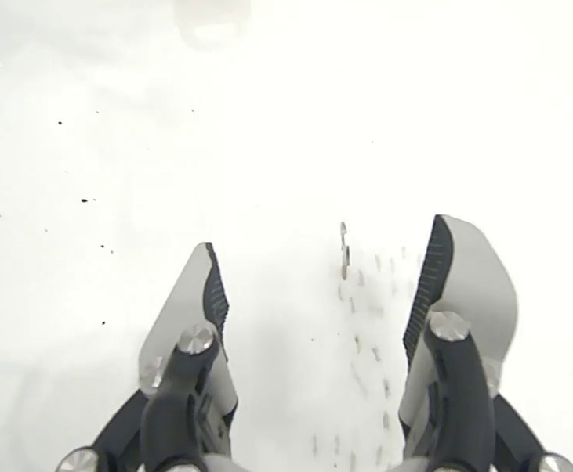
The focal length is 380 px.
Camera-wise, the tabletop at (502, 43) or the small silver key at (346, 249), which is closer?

the small silver key

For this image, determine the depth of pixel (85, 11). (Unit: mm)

~216 millimeters

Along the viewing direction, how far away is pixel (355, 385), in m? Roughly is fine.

~0.17 meters

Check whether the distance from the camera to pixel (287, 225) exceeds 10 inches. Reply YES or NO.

NO

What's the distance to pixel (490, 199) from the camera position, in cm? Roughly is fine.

~19 centimeters

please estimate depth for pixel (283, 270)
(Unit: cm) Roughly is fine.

~18 centimeters

